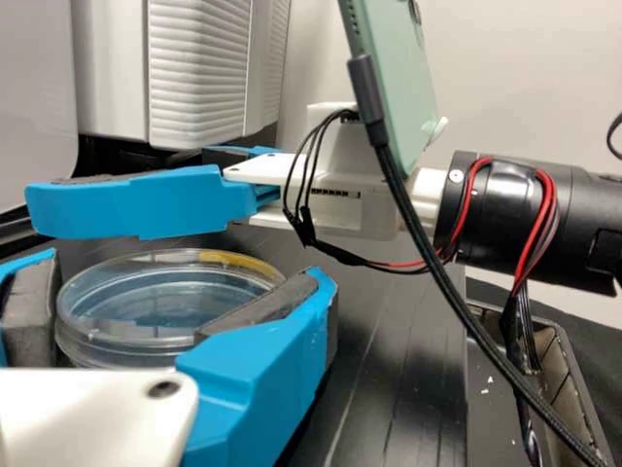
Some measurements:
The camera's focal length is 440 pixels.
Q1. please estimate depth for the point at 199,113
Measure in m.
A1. It's 0.370 m away.

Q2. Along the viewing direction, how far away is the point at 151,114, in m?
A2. Somewhere near 0.359 m.

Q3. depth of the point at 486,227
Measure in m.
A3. 0.187 m, roughly.

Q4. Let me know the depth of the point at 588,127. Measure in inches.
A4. The depth is 22.3 in.

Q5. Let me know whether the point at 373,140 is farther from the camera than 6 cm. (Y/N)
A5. Y

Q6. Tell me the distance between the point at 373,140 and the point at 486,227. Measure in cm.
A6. My estimate is 8.9 cm.

